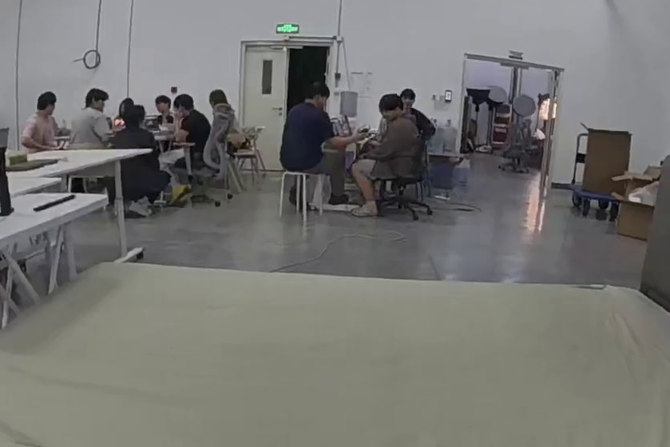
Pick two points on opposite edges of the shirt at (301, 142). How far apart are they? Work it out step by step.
Physical size ~ 61.2 cm
Opposite edges: (287, 169), (319, 109)
Apparent size = sqrt((319 - 287)**2 + (169 - 109)**2) = 68 px
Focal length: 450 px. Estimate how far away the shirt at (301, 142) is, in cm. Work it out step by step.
Depth = focal length * physical size / apparent size = 450 * 61.2 / 68 = 405.0 cm
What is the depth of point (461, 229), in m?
4.423
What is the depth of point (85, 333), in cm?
94.6
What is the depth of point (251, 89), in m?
6.524
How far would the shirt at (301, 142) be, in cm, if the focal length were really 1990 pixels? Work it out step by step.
Depth = focal length * physical size / apparent size = 1990 * 61.2 / 68 = 1791.0 cm
